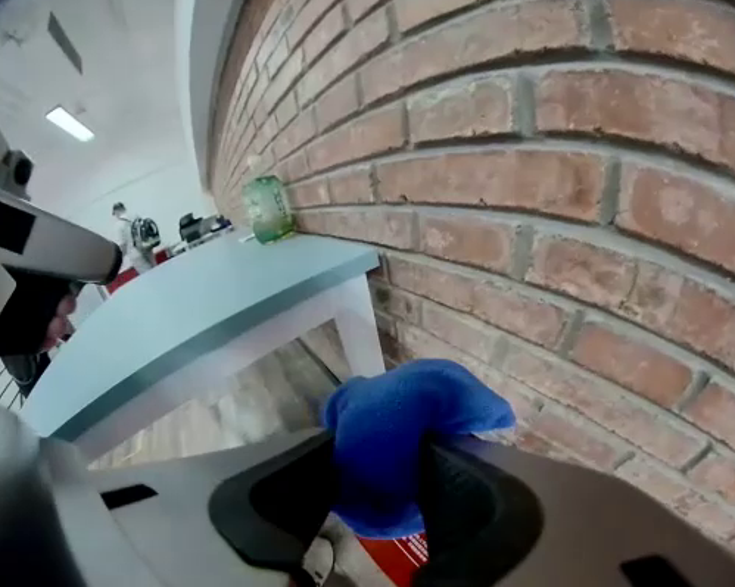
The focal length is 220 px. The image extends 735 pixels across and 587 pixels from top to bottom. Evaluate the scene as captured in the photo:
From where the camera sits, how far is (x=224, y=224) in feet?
6.691

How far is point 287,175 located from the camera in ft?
1.590

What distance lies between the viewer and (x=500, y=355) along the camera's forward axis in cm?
22.1

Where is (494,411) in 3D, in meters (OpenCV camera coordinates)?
(0.066, 0.060, 0.096)

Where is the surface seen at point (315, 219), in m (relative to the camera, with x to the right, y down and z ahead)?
(-0.108, -0.155, 0.457)

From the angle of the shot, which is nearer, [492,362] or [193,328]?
[193,328]

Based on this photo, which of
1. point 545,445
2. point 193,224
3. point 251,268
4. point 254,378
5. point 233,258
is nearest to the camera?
point 545,445

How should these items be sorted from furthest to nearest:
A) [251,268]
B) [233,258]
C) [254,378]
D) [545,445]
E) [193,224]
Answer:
1. [193,224]
2. [254,378]
3. [233,258]
4. [251,268]
5. [545,445]

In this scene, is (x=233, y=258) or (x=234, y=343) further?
(x=233, y=258)

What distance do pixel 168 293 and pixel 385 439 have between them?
46.9 centimetres

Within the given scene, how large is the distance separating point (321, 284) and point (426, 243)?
0.441ft

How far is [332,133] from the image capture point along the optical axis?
0.301 metres

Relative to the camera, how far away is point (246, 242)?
2.037 ft

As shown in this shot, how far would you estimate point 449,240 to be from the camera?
0.224m

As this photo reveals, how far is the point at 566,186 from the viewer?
0.119m

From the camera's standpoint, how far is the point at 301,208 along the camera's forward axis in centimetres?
49.6

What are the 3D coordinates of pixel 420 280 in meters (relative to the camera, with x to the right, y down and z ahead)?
(0.068, -0.018, 0.282)

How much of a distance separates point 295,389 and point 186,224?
217.4 centimetres

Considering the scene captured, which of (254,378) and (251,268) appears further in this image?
(254,378)

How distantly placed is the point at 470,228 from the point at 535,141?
0.093 metres

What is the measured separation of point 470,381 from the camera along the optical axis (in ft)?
0.323

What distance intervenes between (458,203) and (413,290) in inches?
5.32

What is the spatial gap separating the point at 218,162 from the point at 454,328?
1.873 meters
